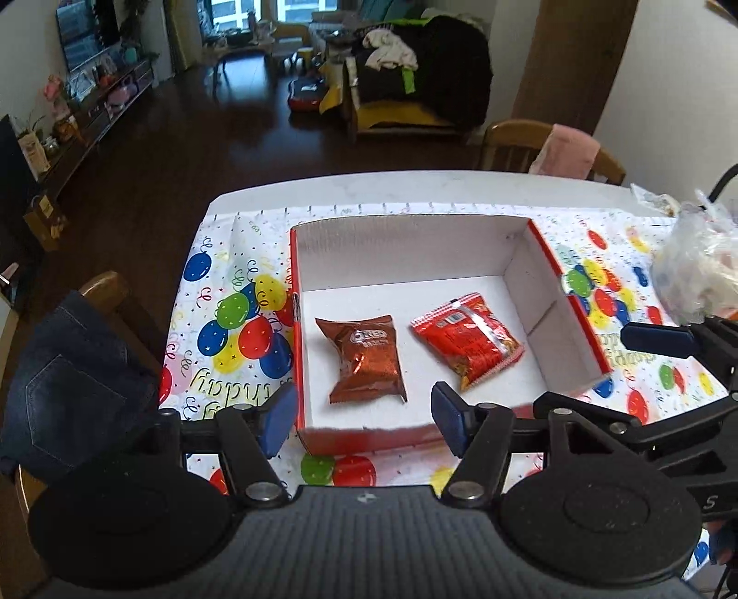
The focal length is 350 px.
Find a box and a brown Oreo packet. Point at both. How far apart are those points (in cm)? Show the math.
Box: at (354, 267), depth ~ 40.4 cm
Brown Oreo packet: at (365, 344), depth ~ 33.1 cm
Difference across the image ~ 8.3 cm
Depth difference = 40.4 - 33.1 = 7.3 cm
Distance = sqrt(difference across the image**2 + depth difference**2) = sqrt(8.3**2 + 7.3**2) = 11.1 cm
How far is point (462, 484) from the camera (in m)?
0.062
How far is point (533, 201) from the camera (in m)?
0.570
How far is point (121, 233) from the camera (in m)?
1.507
